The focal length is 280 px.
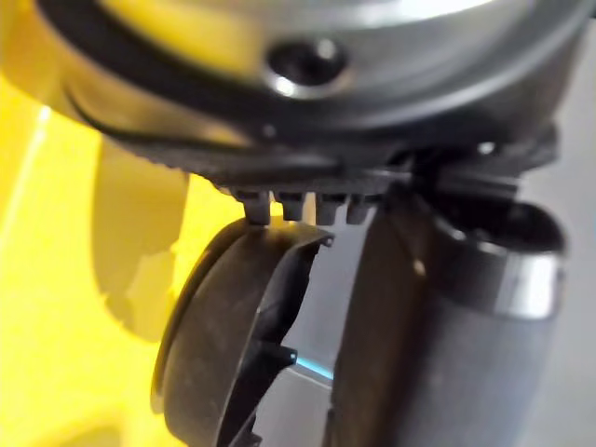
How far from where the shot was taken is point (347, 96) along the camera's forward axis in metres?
0.046

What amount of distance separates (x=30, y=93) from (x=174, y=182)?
46 millimetres

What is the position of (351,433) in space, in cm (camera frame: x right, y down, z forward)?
(0.9, 4.5, 6.4)

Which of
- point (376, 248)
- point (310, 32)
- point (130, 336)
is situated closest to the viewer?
point (310, 32)

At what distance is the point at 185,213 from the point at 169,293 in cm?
3.4

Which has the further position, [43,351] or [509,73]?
[43,351]

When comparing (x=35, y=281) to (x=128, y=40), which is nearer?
(x=128, y=40)

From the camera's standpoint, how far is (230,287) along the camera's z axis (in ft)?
0.392

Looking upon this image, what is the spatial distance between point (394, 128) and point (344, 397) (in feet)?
0.203

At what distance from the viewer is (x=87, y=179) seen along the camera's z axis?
69mm

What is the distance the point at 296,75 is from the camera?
4.6 centimetres

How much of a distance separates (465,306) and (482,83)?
36mm

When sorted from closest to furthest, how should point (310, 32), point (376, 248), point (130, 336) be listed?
1. point (310, 32)
2. point (376, 248)
3. point (130, 336)

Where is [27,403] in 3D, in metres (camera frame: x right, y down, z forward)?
(-0.076, 0.044, 0.072)

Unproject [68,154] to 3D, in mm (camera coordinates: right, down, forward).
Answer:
(-56, -19, 63)

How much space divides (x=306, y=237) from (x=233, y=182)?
75 mm

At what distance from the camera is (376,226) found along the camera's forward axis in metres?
0.065

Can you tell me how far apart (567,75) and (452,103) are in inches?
1.04

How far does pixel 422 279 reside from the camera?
0.050 meters

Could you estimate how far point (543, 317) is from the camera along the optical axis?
45 mm

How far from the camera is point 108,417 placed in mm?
104

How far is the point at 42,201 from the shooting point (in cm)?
6.1
